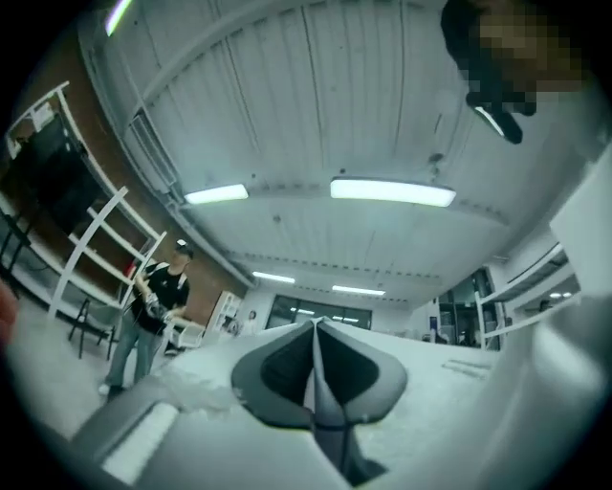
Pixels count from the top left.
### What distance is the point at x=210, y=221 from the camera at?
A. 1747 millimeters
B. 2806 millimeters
B

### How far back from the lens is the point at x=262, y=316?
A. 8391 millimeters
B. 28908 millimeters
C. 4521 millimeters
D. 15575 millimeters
C

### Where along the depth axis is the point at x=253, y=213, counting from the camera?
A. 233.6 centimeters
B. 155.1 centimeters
A

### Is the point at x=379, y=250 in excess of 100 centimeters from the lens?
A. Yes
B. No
A

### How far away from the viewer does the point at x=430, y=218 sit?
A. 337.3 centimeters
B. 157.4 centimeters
B

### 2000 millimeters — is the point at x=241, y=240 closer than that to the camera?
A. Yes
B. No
B

